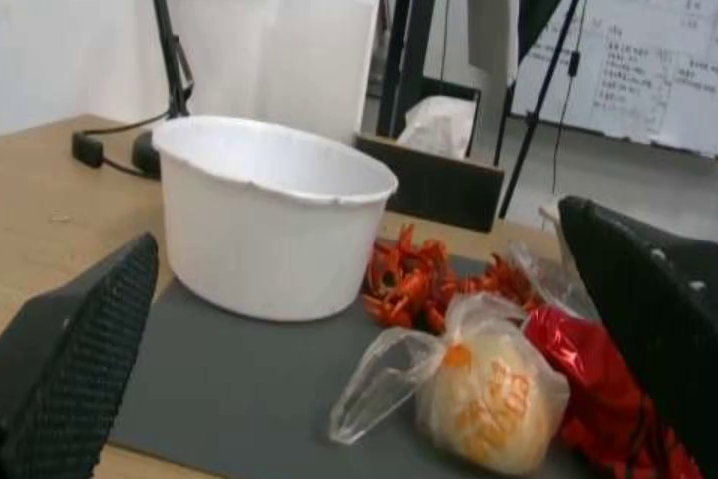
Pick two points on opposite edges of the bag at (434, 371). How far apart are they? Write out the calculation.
Physical span ~ 12.4 cm
Edges: (362, 358), (568, 397)
Span in the image = sqrt((568 - 362)**2 + (397 - 358)**2) = 210 px
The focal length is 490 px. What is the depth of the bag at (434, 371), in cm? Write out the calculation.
Distance from the camera = focal length * physical span / span in the image = 490 * 12.4 / 210 = 28.9 cm
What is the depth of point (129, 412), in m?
0.270
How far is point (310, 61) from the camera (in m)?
0.771
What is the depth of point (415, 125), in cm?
76.2
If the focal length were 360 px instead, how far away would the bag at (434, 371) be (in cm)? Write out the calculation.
Distance from the camera = focal length * physical span / span in the image = 360 * 12.4 / 210 = 21.3 cm
